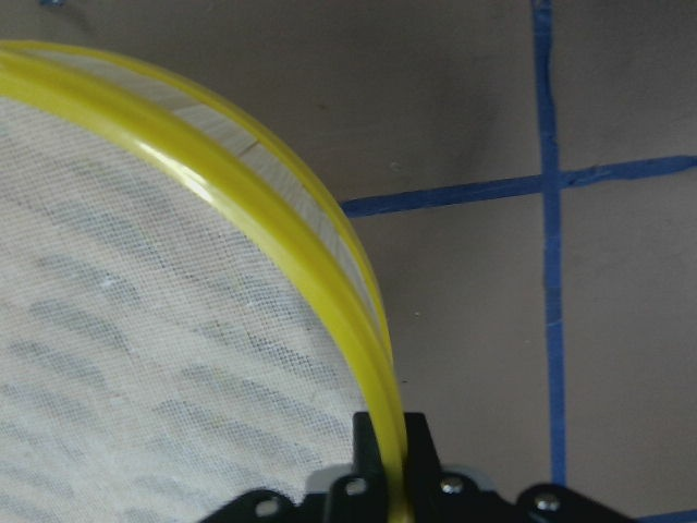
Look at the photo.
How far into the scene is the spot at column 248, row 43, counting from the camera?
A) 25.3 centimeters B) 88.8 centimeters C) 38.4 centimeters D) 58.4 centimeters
A)
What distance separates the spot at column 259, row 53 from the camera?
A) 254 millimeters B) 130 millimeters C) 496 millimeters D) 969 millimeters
A)
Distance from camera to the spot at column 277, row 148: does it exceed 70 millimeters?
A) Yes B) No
A)
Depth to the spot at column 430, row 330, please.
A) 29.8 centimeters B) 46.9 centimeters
A)
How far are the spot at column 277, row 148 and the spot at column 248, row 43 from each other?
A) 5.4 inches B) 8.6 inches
A)
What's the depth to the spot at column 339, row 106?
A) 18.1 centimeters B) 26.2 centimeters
B)
